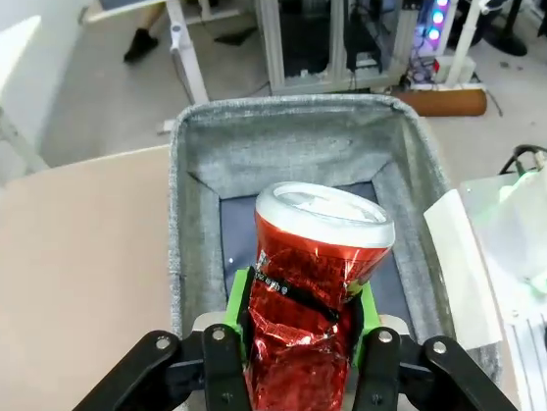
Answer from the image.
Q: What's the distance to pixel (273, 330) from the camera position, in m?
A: 0.124 meters
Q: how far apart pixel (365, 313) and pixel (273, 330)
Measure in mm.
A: 33 millimeters
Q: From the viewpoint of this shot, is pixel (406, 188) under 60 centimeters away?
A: Yes
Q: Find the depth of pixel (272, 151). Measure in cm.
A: 33.5 centimeters
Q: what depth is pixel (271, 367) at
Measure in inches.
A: 4.8 inches
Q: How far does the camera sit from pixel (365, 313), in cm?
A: 12.0 centimeters
